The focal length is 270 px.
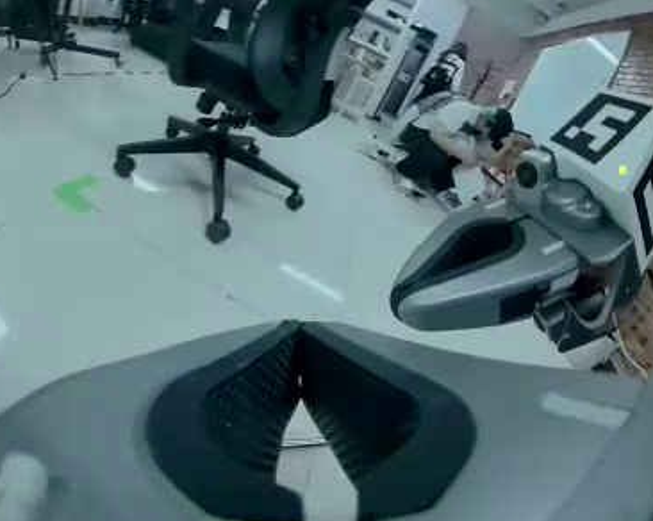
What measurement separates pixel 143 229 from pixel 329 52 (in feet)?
2.17

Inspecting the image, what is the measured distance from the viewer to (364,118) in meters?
3.57

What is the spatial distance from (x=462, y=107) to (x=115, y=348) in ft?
7.18

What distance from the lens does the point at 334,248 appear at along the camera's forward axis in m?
0.96

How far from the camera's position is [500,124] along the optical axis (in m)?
1.50

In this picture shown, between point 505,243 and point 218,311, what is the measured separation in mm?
553

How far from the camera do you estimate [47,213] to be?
455 mm

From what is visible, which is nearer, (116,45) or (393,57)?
(116,45)

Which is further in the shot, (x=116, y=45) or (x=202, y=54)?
(x=116, y=45)

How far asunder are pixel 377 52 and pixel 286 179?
10.090ft

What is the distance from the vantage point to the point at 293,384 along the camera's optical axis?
0.366ft

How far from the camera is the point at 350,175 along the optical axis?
1.62 m

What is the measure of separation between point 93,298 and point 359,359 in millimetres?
575

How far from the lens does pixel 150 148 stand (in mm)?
670

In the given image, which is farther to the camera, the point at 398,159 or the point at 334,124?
the point at 334,124

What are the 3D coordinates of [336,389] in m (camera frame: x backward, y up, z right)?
(-0.096, -0.046, 0.004)

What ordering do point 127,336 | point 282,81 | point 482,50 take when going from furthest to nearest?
1. point 482,50
2. point 282,81
3. point 127,336

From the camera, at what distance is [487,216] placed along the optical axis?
178 millimetres

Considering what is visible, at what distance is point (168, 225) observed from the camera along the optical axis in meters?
0.65

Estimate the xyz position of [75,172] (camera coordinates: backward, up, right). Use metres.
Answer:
(-0.575, 0.221, -0.742)

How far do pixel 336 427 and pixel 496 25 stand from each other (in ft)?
16.75

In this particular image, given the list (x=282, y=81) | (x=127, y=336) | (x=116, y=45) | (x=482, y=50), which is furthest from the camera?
(x=482, y=50)

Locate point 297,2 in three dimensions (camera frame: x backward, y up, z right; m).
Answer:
(-0.396, 0.528, -0.048)
